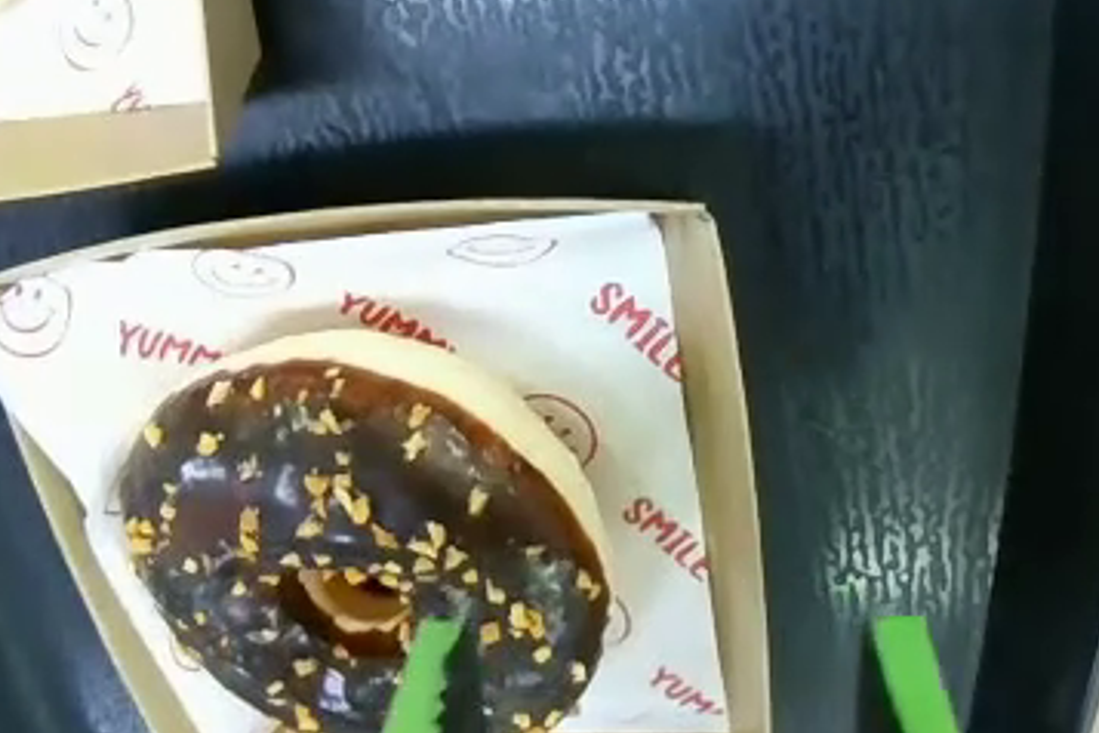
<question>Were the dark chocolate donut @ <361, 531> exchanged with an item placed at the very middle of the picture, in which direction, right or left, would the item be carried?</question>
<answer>left</answer>
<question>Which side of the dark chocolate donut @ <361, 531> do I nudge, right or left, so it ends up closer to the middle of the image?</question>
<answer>left</answer>
